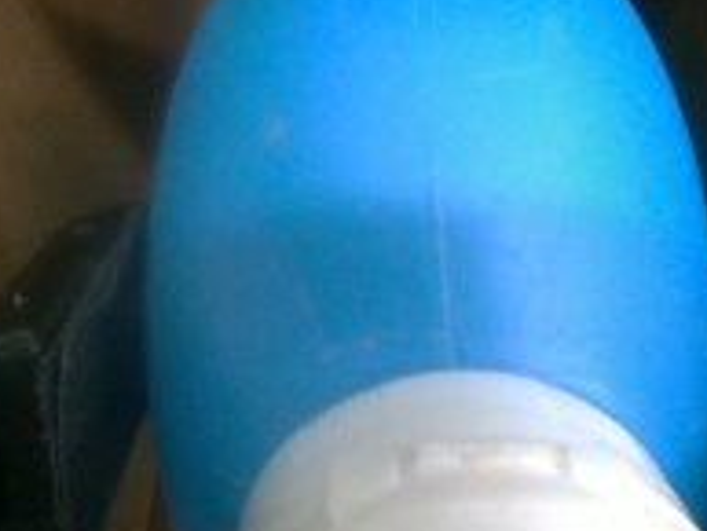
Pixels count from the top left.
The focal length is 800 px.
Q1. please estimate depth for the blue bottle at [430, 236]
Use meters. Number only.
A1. 0.068

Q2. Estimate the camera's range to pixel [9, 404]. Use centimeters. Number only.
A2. 6.6

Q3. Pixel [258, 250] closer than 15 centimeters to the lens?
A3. yep

